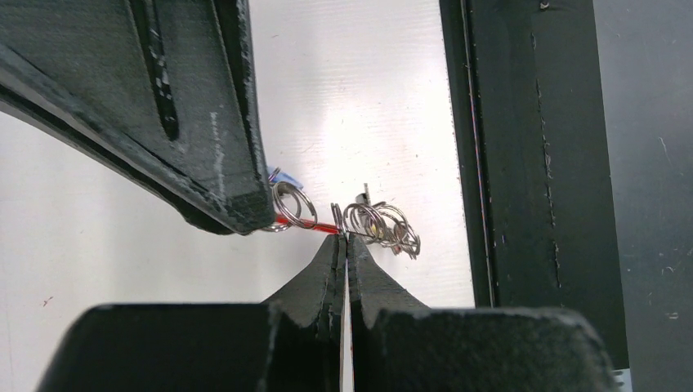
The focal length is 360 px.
The actual distance between pixel column 252, row 242 and pixel column 443, row 112 is close to 23 centimetres.
Pixel column 443, row 112 has a depth from the camera of 36 centimetres.
The camera is separated from pixel column 676, row 159 by 36 centimetres.
As the crow flies, pixel column 676, row 159 to pixel column 368, row 144 is 32 centimetres.
The image puts pixel column 462, row 358 at a depth of 3 centimetres.
A string stretched from pixel column 462, row 358 to pixel column 164, row 77 would measure 10 centimetres.
Relative to the camera, pixel column 604, row 137 sits at a depth of 36 centimetres.
